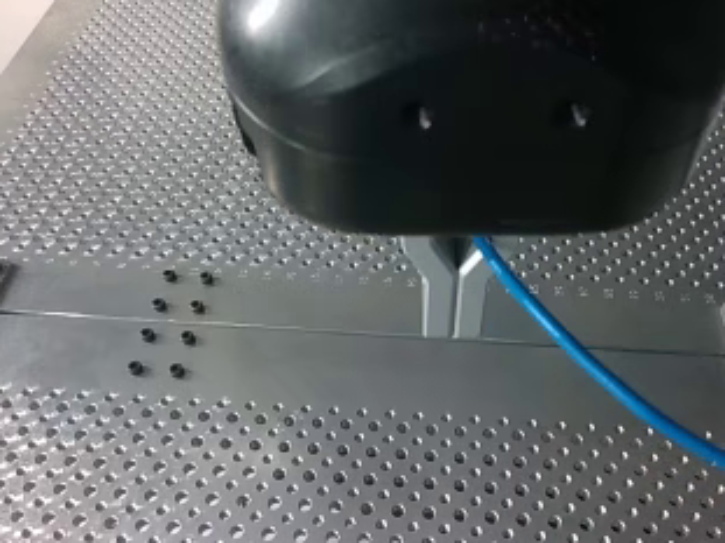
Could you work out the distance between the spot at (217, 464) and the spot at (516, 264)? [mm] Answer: The distance is about 287 mm.
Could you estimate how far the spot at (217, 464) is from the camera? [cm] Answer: Estimated at 47.6 cm.
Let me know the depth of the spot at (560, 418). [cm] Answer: I'd say 49.1 cm.
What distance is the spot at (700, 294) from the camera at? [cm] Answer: The spot at (700, 294) sits about 56.2 cm away.
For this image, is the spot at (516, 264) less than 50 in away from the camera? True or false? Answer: true
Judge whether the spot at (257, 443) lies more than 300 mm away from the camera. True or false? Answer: true
